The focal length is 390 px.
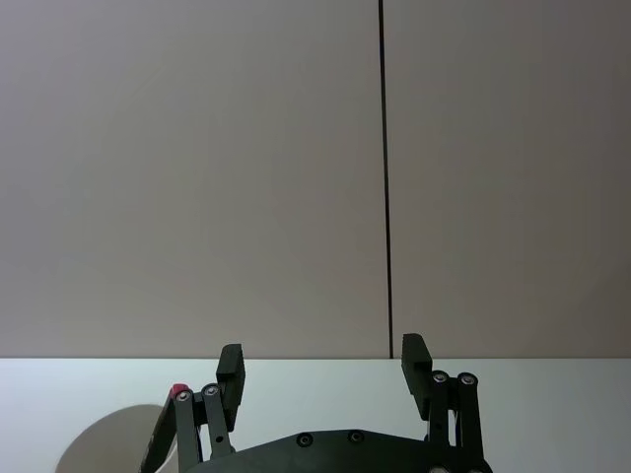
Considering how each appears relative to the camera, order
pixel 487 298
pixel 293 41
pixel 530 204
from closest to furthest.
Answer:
pixel 293 41
pixel 530 204
pixel 487 298

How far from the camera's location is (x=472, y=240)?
44.1 centimetres

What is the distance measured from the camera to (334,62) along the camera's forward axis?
38.5cm

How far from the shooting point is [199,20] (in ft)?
1.26

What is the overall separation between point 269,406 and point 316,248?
198mm

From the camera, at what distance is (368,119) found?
403 mm

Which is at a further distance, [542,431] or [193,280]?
[193,280]

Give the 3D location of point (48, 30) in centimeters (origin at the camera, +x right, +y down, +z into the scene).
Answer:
(-27.8, -21.7, 40.4)

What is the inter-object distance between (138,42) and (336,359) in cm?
44.6

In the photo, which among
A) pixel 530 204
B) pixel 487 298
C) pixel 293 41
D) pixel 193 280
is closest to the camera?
pixel 293 41

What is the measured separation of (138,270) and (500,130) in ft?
1.52

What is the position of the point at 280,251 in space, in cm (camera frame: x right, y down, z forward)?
(-4.1, 1.8, 47.7)

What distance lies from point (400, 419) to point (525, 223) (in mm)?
259

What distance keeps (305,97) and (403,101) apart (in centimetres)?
10.1

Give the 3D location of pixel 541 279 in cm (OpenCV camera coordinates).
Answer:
(26.6, 5.0, 45.0)

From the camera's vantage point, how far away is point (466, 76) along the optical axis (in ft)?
1.23

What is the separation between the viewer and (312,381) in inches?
19.56

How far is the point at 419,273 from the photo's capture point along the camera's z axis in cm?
46.6

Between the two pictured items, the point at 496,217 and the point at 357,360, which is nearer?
the point at 496,217

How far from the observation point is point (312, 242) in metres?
0.47

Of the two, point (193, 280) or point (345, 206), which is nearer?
point (345, 206)

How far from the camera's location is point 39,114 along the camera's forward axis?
44.2 cm

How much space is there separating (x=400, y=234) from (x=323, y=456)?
0.36 m
